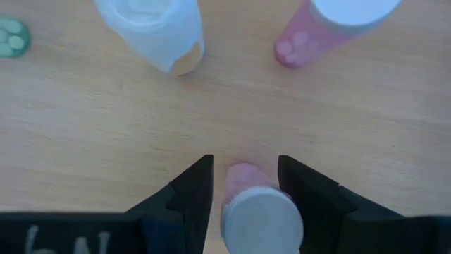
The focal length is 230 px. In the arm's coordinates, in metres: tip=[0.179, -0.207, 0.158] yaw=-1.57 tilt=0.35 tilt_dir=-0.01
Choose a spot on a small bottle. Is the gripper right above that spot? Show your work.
Small bottle: pixel (15, 34)
Going straight down, the gripper lands at: (246, 163)
Gap right in the image ≈ -0.125 m
Gap up in the image ≈ 0.067 m
Image right, in the arm's axes = (cos(yaw), sin(yaw)) = (cos(-1.57), sin(-1.57)) = (0.001, -1.000)
Image up, in the arm's axes = (-sin(yaw), cos(yaw)) = (1.000, 0.001)
Move = gap right * image right + gap up * image up = -0.125 * (0.001, -1.000) + 0.067 * (1.000, 0.001) = (0.067, 0.125) m
Target = tip + move = (0.179, -0.207) + (0.067, 0.125) = (0.246, -0.082) m
Length of the move = sqrt(0.067^2 + 0.125^2) = 0.142 m
Lined up (within 0.02 m)? 0.142 >= 0.02, so no
